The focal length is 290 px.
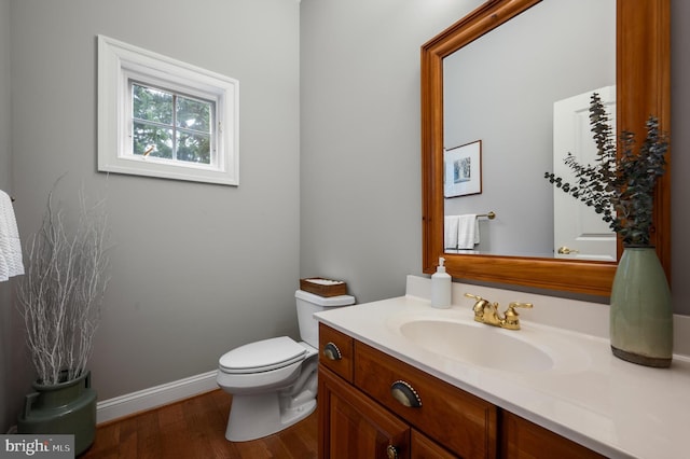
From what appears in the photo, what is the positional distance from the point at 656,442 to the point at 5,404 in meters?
2.25

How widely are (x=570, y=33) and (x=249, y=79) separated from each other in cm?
184

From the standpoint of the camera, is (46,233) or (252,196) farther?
(252,196)

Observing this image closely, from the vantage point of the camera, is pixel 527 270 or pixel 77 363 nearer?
pixel 527 270

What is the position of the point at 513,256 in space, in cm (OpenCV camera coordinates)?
(59, 10, 101)

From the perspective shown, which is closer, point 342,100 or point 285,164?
point 342,100

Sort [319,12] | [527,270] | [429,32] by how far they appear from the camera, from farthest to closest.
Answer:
1. [319,12]
2. [429,32]
3. [527,270]

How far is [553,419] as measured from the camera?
0.46m

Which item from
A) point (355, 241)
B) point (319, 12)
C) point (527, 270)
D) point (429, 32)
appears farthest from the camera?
point (319, 12)

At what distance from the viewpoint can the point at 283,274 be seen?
2211mm

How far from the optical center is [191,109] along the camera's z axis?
1.98 metres

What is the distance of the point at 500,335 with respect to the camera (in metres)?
0.89

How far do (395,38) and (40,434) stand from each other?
95.1 inches

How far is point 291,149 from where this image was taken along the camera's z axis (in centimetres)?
225

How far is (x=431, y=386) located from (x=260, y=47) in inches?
92.1

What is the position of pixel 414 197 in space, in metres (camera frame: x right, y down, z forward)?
(0.33, -0.15, 1.37)

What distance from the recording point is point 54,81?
4.82 feet

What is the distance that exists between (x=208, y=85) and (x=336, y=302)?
1606 millimetres

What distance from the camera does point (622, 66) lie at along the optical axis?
0.78m

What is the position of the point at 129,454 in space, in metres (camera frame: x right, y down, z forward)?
(-1.01, 1.06, 1.37)

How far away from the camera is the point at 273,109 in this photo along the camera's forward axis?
216 centimetres

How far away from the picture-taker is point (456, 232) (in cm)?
119

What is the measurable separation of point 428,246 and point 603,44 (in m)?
0.83
